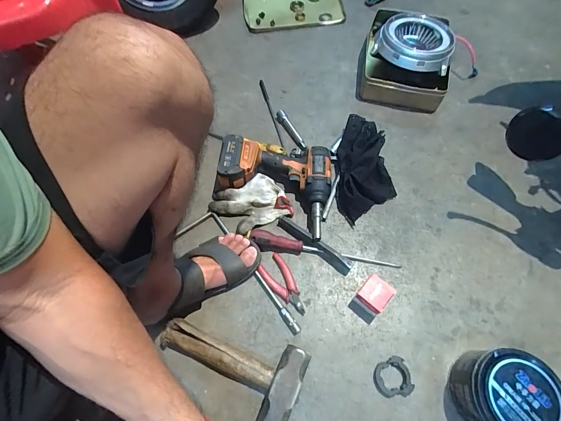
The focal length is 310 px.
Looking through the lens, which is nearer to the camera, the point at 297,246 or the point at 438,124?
the point at 297,246

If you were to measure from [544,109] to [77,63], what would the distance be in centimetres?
76.9

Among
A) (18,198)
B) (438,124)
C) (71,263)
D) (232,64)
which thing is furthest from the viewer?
(232,64)

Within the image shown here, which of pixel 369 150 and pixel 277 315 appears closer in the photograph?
pixel 277 315

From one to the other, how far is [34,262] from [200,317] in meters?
0.370

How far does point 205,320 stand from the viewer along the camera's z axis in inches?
22.74

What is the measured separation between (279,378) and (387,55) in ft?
2.631

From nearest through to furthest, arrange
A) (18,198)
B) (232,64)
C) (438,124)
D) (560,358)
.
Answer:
(18,198) < (560,358) < (438,124) < (232,64)

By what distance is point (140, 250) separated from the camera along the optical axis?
0.347 meters

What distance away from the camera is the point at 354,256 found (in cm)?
63.1

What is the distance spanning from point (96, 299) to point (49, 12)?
0.667 meters

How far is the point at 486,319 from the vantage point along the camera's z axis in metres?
0.578

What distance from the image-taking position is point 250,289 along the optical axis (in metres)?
0.607

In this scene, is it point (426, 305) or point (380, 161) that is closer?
point (426, 305)

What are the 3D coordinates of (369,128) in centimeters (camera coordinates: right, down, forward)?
(20.7, -19.0, 72.1)

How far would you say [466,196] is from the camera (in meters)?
0.702

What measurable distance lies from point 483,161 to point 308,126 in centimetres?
42.3

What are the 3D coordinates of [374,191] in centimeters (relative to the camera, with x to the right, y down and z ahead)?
(20.4, -4.1, 67.6)

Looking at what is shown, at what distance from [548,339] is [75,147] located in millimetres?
778

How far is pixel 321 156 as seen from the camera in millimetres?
678

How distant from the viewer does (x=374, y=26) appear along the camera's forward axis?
0.917 m

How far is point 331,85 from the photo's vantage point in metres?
0.850

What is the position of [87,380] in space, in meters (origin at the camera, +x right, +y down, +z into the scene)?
(-0.185, 0.163, 0.298)
